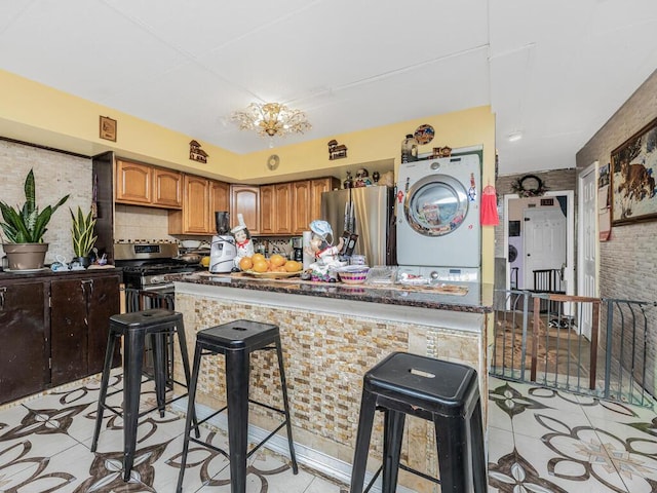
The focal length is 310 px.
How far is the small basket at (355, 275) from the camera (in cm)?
173.4
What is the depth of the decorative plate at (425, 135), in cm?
308.8
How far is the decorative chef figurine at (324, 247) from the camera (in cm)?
186.8
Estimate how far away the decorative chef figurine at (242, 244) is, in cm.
224.0
